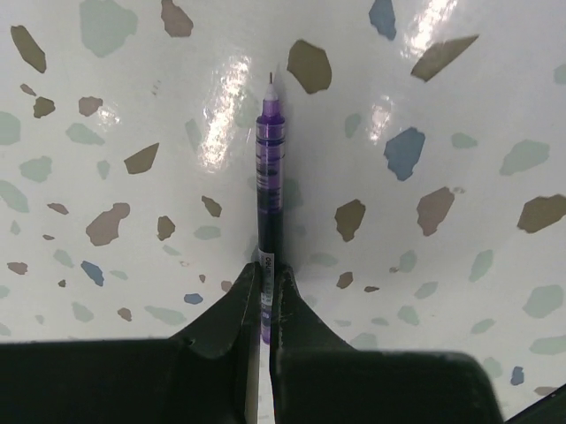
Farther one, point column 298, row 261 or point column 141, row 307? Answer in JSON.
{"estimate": "point column 141, row 307"}
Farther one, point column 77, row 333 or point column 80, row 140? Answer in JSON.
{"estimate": "point column 77, row 333"}
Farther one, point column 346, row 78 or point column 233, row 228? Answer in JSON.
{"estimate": "point column 233, row 228"}
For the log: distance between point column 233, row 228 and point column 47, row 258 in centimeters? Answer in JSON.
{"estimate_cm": 9.7}
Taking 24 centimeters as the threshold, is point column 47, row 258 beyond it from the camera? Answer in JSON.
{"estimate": false}
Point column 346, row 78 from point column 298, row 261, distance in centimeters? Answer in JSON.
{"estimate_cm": 7.6}
